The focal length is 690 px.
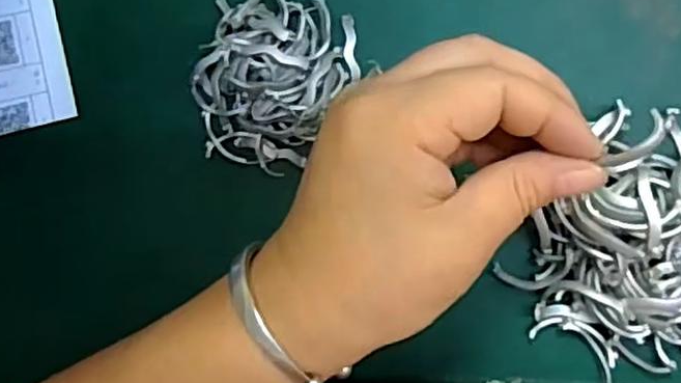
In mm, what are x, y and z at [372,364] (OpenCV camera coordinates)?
(13, 69, 290)

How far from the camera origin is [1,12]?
315 mm

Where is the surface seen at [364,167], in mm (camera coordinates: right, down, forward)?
(7, -7, 193)

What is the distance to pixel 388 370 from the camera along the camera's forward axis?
0.292 metres

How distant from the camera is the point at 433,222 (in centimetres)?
20.0

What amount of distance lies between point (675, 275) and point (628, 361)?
0.042 m

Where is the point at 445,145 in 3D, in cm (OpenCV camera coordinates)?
(3.0, -1.3, 19.4)

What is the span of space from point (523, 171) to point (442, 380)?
120 millimetres

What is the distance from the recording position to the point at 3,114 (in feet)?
1.037

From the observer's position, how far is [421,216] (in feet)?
0.651

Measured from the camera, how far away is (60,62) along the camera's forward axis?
32.0 cm

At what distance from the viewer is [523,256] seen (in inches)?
11.48

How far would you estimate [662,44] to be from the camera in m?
0.283

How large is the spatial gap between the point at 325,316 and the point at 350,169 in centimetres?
4.3

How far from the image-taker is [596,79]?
0.284 metres
